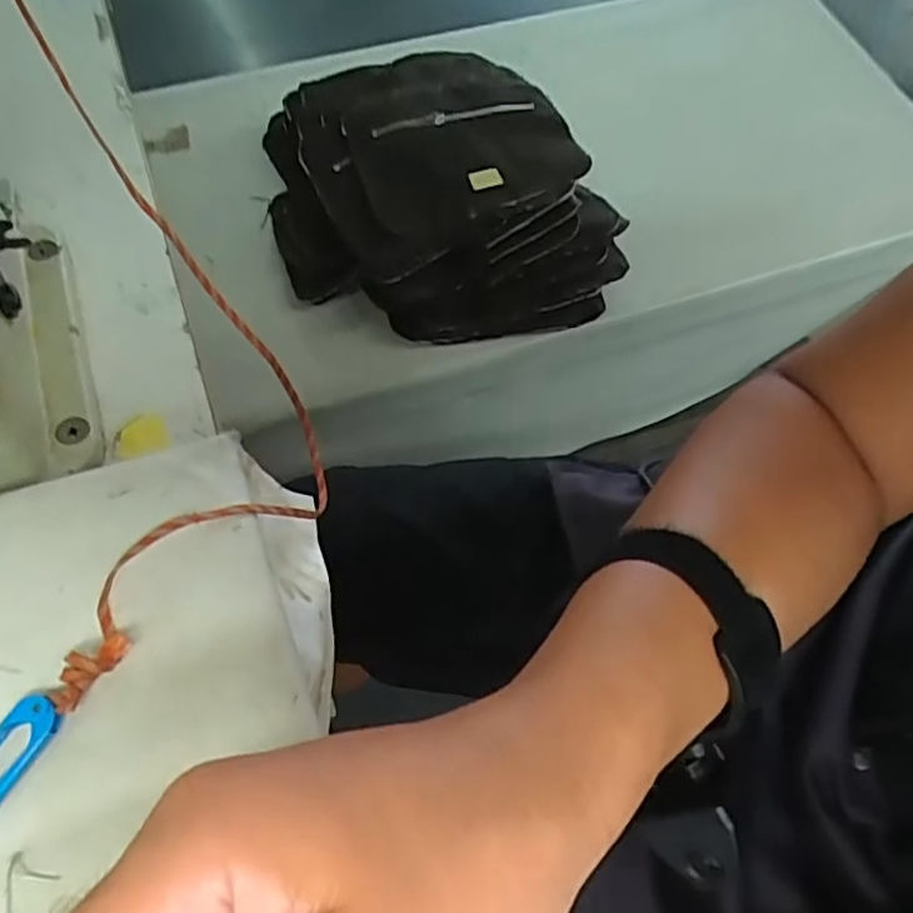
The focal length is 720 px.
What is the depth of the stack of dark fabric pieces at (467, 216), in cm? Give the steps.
Edges: (272, 221), (628, 223)
True size ~ 31.2 cm
Apparent size = sqrt((628 - 272)**2 + (223 - 221)**2) = 356 px
Distance = focal length * true size / apparent size = 720 * 31.2 / 356 = 63.1 cm
